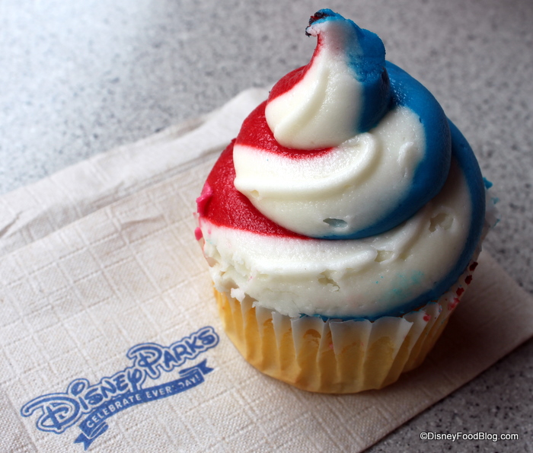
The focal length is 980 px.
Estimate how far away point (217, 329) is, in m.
0.298
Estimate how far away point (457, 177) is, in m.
0.262
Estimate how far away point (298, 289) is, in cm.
25.4
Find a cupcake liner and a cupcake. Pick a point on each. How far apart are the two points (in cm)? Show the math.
Cupcake liner: at (336, 343), depth ≈ 26.7 cm
Cupcake: at (342, 219), depth ≈ 24.9 cm
Difference in the image plane ≈ 3.4 cm
Depth difference = 26.7 − 24.9 = 1.8 cm
Distance = √(difference in the image plane² + depth difference²) = √(3.4² + 1.8²) = 3.8 cm
